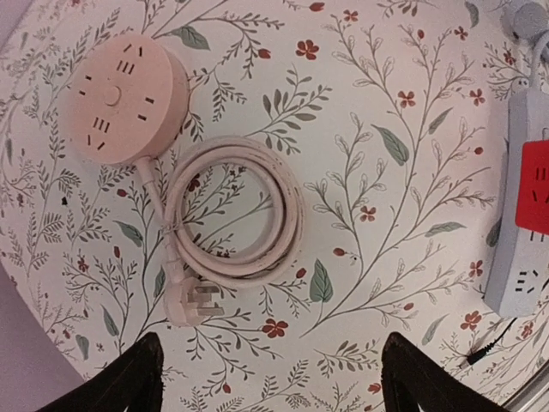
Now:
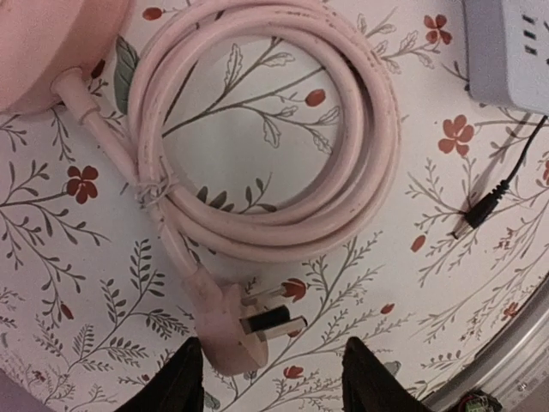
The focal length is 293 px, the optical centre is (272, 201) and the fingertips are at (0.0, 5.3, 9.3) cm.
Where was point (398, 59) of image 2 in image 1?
[451, 288]
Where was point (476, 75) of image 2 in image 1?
[488, 294]
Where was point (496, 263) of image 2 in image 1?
[483, 380]
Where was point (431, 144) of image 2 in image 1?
[456, 325]
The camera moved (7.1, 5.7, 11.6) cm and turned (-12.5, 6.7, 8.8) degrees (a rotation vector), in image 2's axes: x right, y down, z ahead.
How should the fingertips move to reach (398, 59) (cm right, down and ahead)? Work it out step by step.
Match in image 1: (451, 288)
Lens distortion: too large to triangulate
Depth by eye: about 9.8 cm
Right of the camera: about 4.9 cm
Down from the camera: about -5.5 cm
From the fingertips = (right, down, depth) - fingertips = (4.9, -5.5, 9.8) - (0.0, 5.3, 9.3) = (4.9, -10.8, 0.5) cm
Between the fingers? no
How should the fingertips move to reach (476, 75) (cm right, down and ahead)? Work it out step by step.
Match in image 1: (488, 294)
Lens distortion: too large to triangulate
Depth by eye: about 9.1 cm
Right of the camera: about 8.3 cm
Down from the camera: about -5.1 cm
From the fingertips = (right, down, depth) - fingertips = (8.3, -5.1, 9.1) - (0.0, 5.3, 9.3) = (8.3, -10.4, -0.2) cm
Between the fingers? no
